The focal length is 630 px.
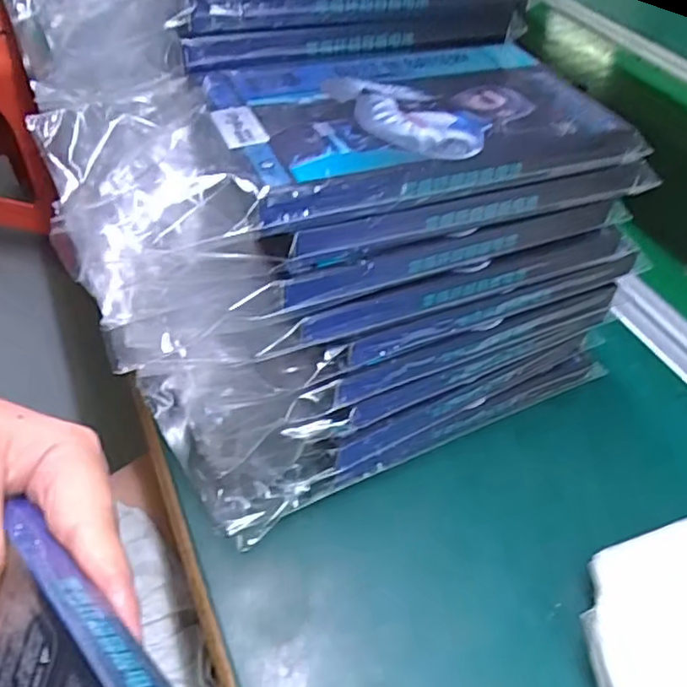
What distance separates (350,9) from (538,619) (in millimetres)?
276

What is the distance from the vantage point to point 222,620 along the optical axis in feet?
0.87

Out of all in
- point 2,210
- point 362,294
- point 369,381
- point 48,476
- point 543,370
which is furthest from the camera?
point 2,210

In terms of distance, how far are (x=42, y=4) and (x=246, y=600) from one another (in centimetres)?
29.1

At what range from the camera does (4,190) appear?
1612 mm

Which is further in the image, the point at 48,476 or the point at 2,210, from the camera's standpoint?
the point at 2,210

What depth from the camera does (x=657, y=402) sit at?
0.36m

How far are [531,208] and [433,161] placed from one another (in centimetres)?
5.8

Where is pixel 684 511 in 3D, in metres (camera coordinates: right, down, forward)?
(0.163, 0.081, 0.300)

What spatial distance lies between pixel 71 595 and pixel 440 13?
277 mm

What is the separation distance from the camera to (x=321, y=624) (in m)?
0.26

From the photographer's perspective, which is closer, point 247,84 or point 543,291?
point 247,84

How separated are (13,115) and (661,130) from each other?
4.380 feet

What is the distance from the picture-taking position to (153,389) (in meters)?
0.31

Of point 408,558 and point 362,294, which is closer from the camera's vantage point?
point 362,294

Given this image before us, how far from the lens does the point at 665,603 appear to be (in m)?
0.27

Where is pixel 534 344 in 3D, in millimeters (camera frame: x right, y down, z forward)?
(98, 1, 323)

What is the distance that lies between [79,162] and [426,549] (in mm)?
224

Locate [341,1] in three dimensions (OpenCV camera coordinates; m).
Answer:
(-0.001, -0.148, 0.272)

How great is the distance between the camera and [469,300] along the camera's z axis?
11.05 inches

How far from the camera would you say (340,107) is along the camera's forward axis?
10.06 inches

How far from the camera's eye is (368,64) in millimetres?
281

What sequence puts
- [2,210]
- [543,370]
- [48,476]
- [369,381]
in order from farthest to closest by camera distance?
[2,210]
[543,370]
[369,381]
[48,476]
